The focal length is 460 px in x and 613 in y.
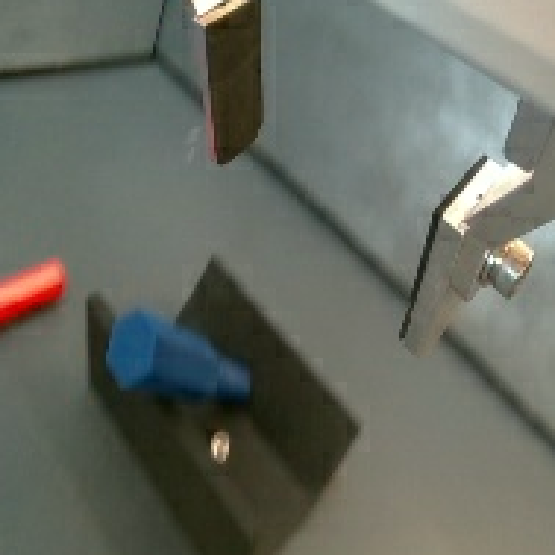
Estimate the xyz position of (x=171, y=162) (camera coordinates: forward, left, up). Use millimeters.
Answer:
(411, 92, 75)

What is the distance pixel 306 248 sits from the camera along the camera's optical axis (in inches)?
15.21

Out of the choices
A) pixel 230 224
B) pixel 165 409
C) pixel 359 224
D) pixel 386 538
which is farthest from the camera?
pixel 359 224

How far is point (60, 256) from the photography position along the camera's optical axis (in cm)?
30.7

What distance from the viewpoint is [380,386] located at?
0.310 m

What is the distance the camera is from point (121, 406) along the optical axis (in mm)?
229

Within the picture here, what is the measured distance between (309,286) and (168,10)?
324 mm

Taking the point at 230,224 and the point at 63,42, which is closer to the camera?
the point at 230,224

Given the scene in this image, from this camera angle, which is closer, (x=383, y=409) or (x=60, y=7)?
(x=383, y=409)

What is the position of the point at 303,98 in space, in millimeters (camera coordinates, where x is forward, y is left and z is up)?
(450, -26, 129)

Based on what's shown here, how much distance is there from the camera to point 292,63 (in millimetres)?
463

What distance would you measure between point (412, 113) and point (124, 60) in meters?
0.303

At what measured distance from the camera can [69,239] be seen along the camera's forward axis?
320mm

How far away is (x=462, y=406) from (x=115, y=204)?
0.279 m

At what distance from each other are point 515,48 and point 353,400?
24.5 centimetres

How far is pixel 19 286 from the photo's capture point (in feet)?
0.855

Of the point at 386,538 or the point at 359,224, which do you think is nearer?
the point at 386,538

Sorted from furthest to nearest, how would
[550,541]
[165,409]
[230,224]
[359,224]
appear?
[359,224] > [230,224] > [550,541] > [165,409]

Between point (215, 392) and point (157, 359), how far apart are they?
65 millimetres

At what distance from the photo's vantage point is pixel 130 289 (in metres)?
0.305

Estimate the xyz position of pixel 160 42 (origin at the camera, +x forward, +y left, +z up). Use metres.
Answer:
(0.528, 0.131, 0.196)

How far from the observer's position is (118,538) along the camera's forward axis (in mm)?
207

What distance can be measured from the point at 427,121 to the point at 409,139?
1.9 cm
